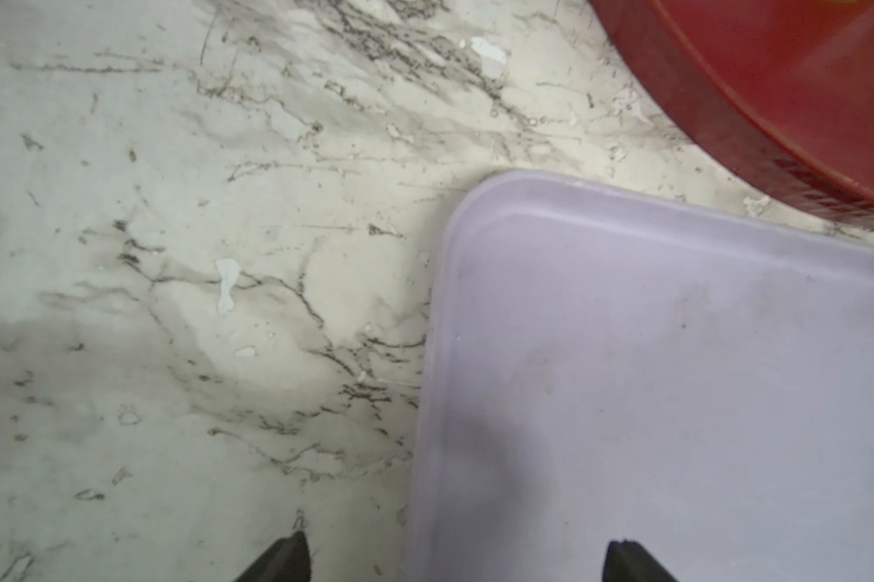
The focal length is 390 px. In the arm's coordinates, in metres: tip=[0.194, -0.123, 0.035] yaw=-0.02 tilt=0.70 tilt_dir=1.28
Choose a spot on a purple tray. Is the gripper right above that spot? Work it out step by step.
Purple tray: pixel (696, 384)
Spot straight below the gripper: (437, 532)
Offset right in the picture ≈ 0.095 m
Offset up in the picture ≈ 0.044 m
Picture right, in the arm's axes = (cos(yaw), sin(yaw)) = (cos(-0.02), sin(-0.02)) = (1.000, -0.020)
Picture up, in the arm's axes = (-sin(yaw), cos(yaw)) = (0.020, 1.000)
Move = offset right · picture right + offset up · picture up = 0.095 · (1.000, -0.020) + 0.044 · (0.020, 1.000) = (0.096, 0.042) m
Target = tip + move = (0.194, -0.123) + (0.096, 0.042) = (0.290, -0.081) m
Distance to move = √(0.096² + 0.042²) = 0.105 m
Lined up (within 0.02 m)? 0.105 ≥ 0.02, so no
